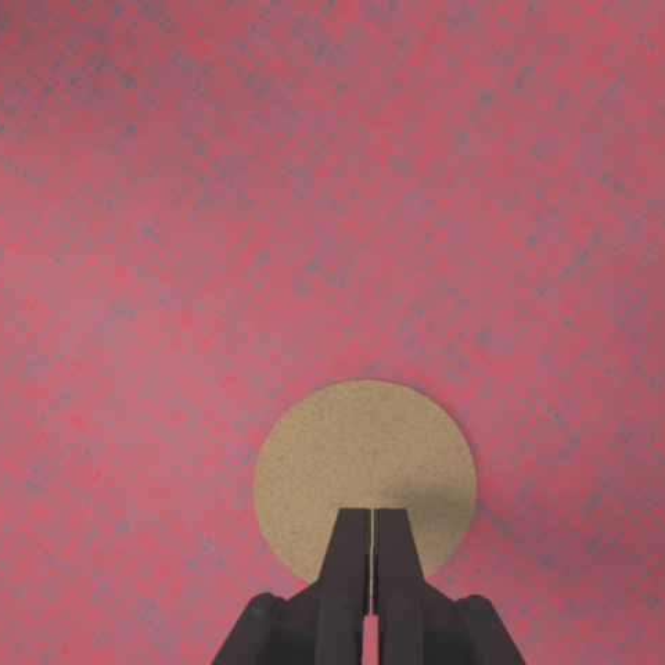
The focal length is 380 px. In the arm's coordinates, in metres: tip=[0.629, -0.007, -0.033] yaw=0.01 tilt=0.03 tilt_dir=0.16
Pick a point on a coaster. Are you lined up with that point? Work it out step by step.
Coaster: pixel (363, 467)
Where the gripper would land: (371, 494)
Error right in the image ≈ -0.004 m
Error up in the image ≈ 0.010 m
Image right, in the arm's axes = (cos(yaw), sin(yaw)) = (cos(0.01), sin(0.01)) = (1.000, 0.010)
Image up, in the arm's axes = (-sin(yaw), cos(yaw)) = (-0.010, 1.000)
Move = error right × image right + error up × image up = -0.004 × (1.000, 0.010) + 0.010 × (-0.010, 1.000) = (-0.004, 0.010) m
Goal = tip + move = (0.629, -0.007) + (-0.004, 0.010) = (0.625, 0.003) m
Length of the move = √((-0.004)² + 0.010²) = 0.011 m
Lined up (within 0.02 m)? 0.011 < 0.02, so yes
